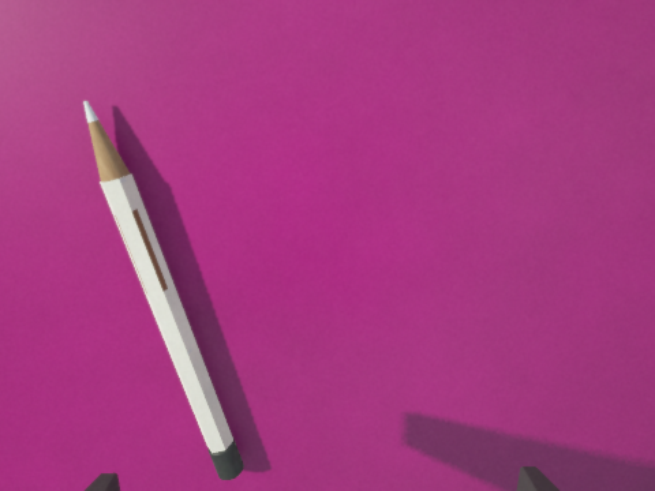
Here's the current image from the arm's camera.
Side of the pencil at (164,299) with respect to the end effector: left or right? left
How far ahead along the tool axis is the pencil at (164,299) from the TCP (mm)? 51
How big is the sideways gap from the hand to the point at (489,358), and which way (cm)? 6.2 to the right
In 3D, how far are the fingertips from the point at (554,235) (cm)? 11.1
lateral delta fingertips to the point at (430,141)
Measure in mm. 35 to the right
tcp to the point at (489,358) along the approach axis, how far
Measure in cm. 6.4
